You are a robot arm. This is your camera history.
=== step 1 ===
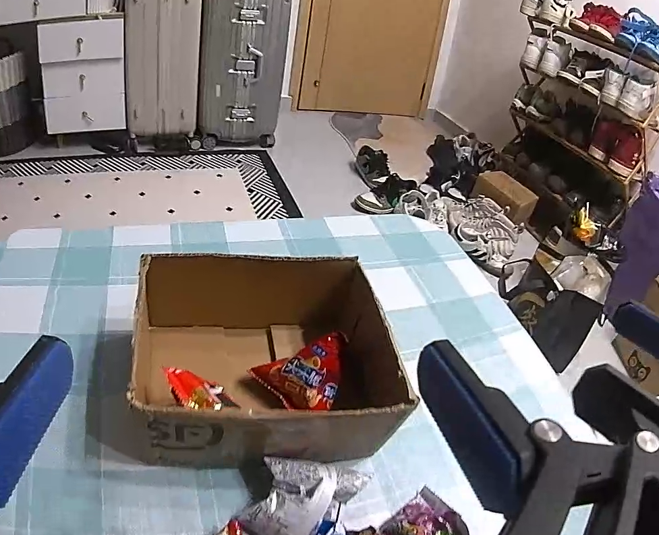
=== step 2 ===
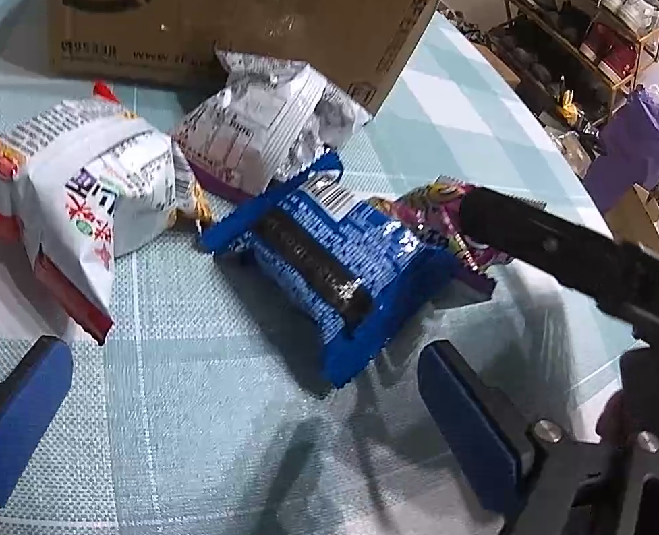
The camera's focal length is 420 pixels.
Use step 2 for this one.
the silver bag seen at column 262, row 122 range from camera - 19 cm
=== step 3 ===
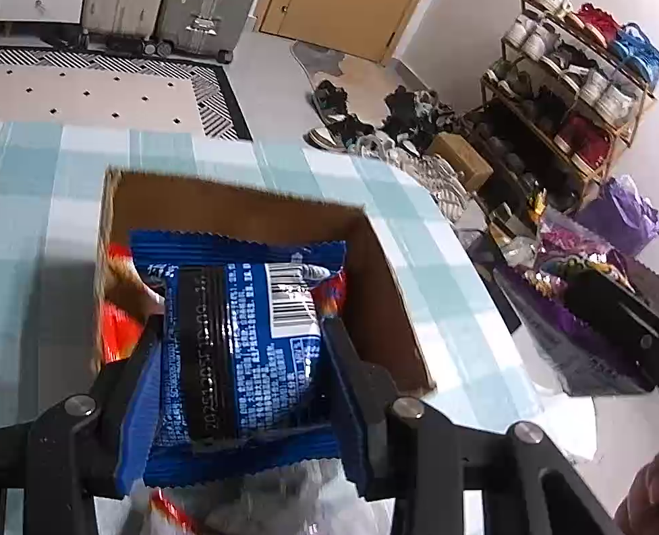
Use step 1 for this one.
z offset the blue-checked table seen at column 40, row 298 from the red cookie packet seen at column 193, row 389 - 10 cm
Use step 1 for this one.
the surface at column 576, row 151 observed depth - 162 cm
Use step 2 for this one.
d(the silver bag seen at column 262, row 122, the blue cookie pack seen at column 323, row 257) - 7 cm
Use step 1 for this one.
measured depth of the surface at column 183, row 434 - 30 cm
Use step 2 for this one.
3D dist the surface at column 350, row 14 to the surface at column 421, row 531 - 27 cm
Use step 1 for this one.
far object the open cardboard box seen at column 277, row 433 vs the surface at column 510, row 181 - the surface at column 510, row 181
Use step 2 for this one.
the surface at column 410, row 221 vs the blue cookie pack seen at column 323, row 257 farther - the surface at column 410, row 221
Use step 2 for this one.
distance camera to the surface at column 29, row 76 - 20 cm
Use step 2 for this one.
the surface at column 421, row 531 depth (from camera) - 16 cm
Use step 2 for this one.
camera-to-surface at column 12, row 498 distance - 10 cm
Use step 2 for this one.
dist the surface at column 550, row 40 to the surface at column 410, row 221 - 207 cm
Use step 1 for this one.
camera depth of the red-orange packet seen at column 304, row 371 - 40 cm
